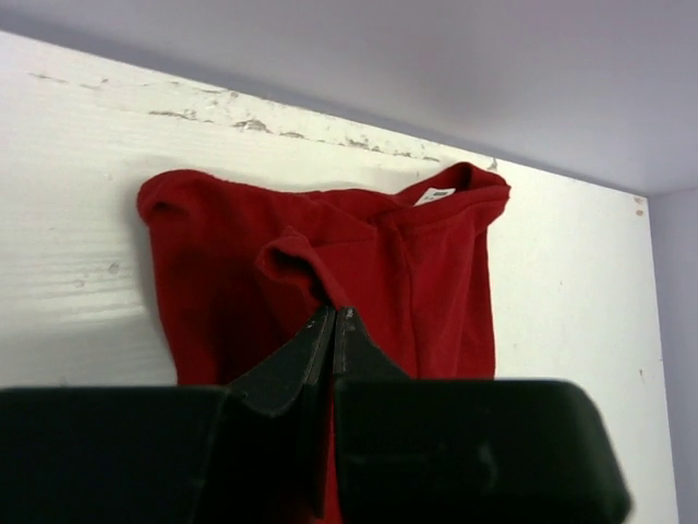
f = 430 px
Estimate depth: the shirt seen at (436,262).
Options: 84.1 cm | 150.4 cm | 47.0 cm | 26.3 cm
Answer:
26.3 cm
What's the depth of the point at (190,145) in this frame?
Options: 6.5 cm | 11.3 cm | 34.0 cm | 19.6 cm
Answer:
19.6 cm
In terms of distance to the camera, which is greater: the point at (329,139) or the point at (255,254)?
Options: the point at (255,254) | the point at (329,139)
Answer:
the point at (329,139)
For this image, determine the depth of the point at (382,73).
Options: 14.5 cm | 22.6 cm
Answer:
22.6 cm
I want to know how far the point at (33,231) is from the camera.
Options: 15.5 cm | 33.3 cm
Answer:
15.5 cm
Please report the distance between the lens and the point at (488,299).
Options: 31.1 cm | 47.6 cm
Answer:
31.1 cm
